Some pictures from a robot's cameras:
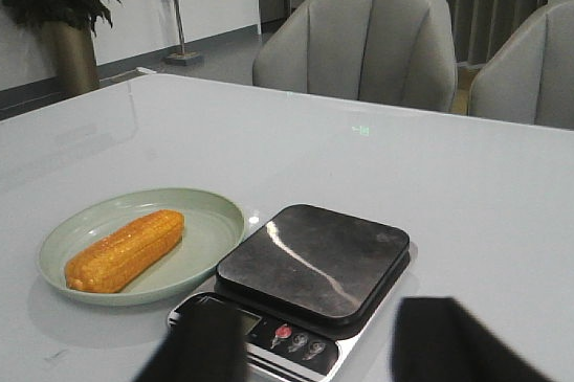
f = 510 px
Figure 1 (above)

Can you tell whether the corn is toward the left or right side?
Left
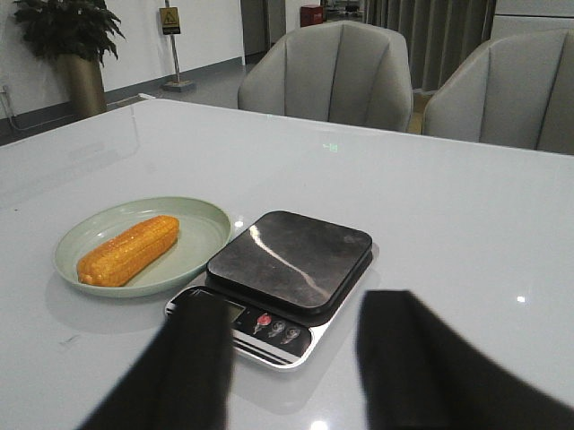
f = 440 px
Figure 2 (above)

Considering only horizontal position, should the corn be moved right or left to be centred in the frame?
Right
